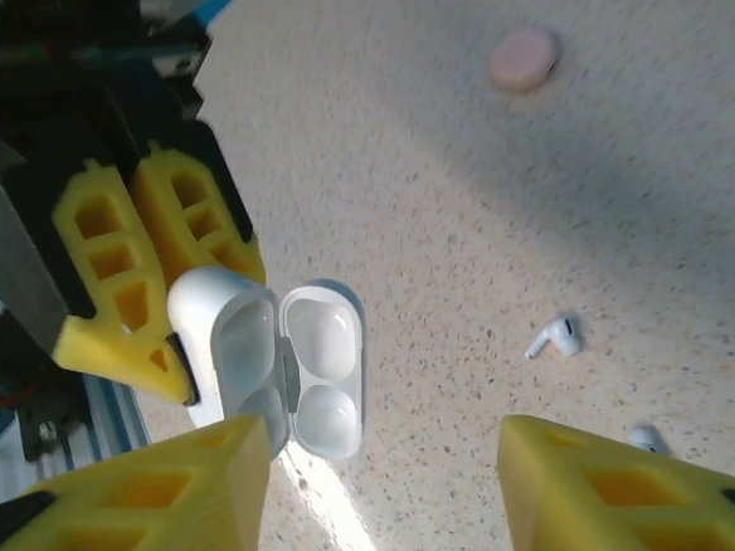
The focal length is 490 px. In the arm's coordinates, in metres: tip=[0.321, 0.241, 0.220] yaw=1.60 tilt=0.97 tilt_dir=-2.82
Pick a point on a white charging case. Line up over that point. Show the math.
White charging case: pixel (282, 361)
Going straight down, the gripper lands at: (537, 472)
Error right in the picture ≈ -0.039 m
Error up in the picture ≈ 0.024 m
Picture right, in the arm's axes = (cos(yaw), sin(yaw)) = (cos(1.60), sin(1.60)) = (-0.029, 1.000)
Picture up, in the arm's axes = (-sin(yaw), cos(yaw)) = (-1.000, -0.029)
Move = error right × picture right + error up × picture up = -0.039 × (-0.029, 1.000) + 0.024 × (-1.000, -0.029) = (-0.023, -0.040) m
Target = tip + move = (0.321, 0.241) + (-0.023, -0.040) = (0.298, 0.201) m
Length of the move = √((-0.023)² + (-0.040)²) = 0.046 m
Lined up before the move (within 0.02 m)? 0.046 ≥ 0.02, so no
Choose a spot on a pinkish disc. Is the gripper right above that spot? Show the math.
Pinkish disc: pixel (526, 55)
Going straight down, the gripper lands at: (537, 472)
Error right in the picture ≈ 0.037 m (measured in the arm's xy plane; from this camera angle, the point appears left of the landing spot)
Error up in the picture ≈ 0.275 m
Picture right, in the arm's axes = (cos(yaw), sin(yaw)) = (cos(1.60), sin(1.60)) = (-0.029, 1.000)
Picture up, in the arm's axes = (-sin(yaw), cos(yaw)) = (-1.000, -0.029)
Move = error right × picture right + error up × picture up = 0.037 × (-0.029, 1.000) + 0.275 × (-1.000, -0.029) = (-0.276, 0.029) m
Target = tip + move = (0.321, 0.241) + (-0.276, 0.029) = (0.045, 0.270) m
Length of the move = √((-0.276)² + 0.029²) = 0.278 m
Lined up (within 0.02 m)? 0.278 ≥ 0.02, so no
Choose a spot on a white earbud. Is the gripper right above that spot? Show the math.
White earbud: pixel (559, 332)
Going straight down, the gripper lands at: (537, 472)
Error right in the picture ≈ 0.025 m
Error up in the picture ≈ 0.072 m
Picture right, in the arm's axes = (cos(yaw), sin(yaw)) = (cos(1.60), sin(1.60)) = (-0.029, 1.000)
Picture up, in the arm's axes = (-sin(yaw), cos(yaw)) = (-1.000, -0.029)
Move = error right × picture right + error up × picture up = 0.025 × (-0.029, 1.000) + 0.072 × (-1.000, -0.029) = (-0.073, 0.023) m
Target = tip + move = (0.321, 0.241) + (-0.073, 0.023) = (0.248, 0.264) m
Length of the move = √((-0.073)² + 0.023²) = 0.077 m
Lined up (within 0.02 m)? 0.077 ≥ 0.02, so no
